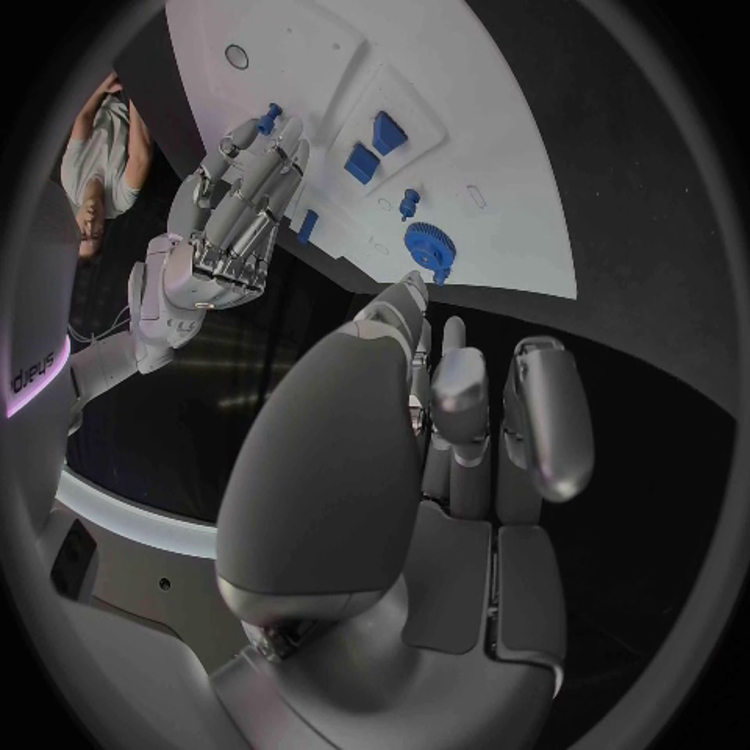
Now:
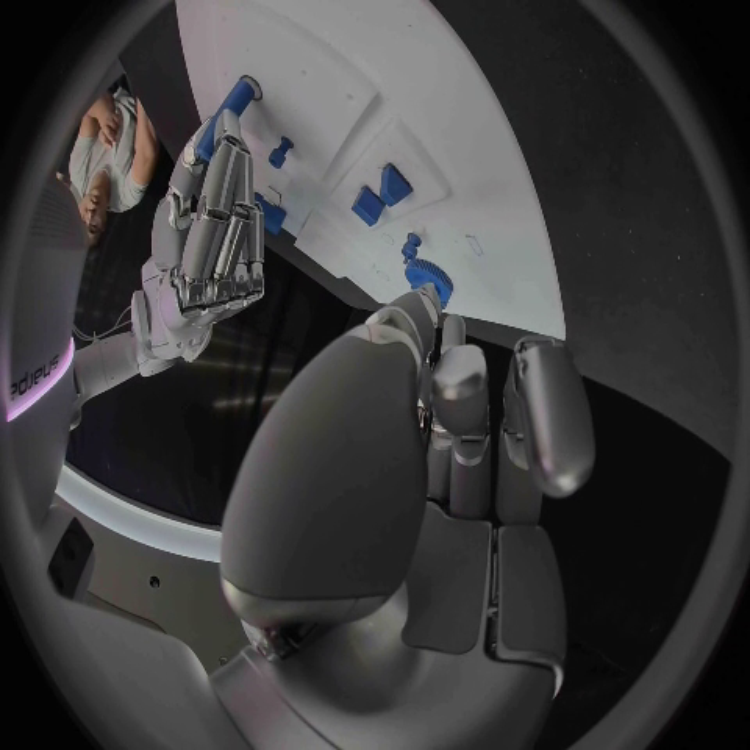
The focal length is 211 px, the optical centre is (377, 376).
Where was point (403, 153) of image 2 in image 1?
[395, 98]
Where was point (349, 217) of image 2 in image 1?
[343, 184]
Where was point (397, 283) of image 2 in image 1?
[397, 255]
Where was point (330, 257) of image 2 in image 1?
[326, 234]
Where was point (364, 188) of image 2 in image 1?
[357, 145]
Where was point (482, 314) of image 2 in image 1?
[486, 281]
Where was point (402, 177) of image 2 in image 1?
[395, 124]
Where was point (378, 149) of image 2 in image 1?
[369, 98]
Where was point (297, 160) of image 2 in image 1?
[287, 125]
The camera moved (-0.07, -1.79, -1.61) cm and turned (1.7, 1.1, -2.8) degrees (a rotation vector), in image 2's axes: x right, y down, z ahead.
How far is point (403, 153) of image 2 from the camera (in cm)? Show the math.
Same point in image 1: (395, 98)
Lens distortion: too large to triangulate
Estimated depth ≈ 10.2 cm
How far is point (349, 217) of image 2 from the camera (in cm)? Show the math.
Same point in image 1: (343, 184)
Lens distortion: too large to triangulate
Estimated depth ≈ 21.3 cm
